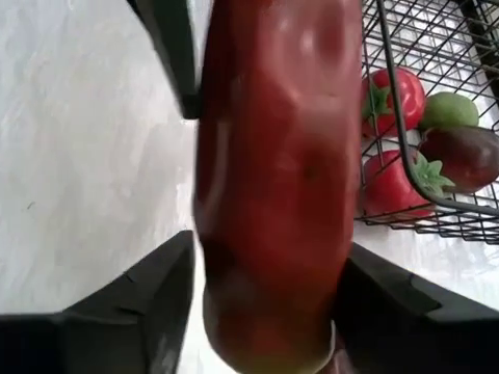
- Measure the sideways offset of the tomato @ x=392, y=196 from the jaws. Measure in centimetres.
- 13.4 cm right
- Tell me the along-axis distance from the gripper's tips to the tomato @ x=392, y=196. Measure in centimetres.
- 17.5 cm
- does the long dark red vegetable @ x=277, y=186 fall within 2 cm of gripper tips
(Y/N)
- N
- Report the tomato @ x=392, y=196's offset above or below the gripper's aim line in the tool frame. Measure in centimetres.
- 5.3 cm down
